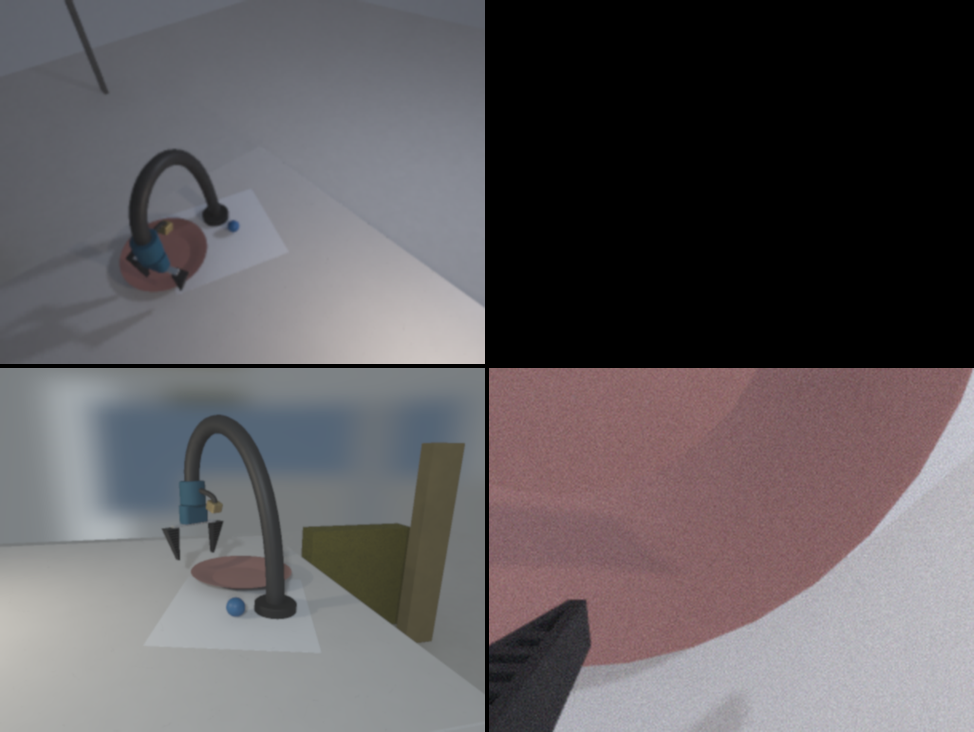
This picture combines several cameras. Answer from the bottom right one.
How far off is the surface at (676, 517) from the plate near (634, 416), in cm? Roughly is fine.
4 centimeters

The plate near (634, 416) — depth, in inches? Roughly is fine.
7 inches

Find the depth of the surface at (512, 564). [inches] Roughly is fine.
7 inches

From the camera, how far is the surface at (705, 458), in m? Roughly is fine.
0.18 meters

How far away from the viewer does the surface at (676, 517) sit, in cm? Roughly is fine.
18 centimeters

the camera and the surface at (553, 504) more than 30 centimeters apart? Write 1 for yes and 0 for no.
0

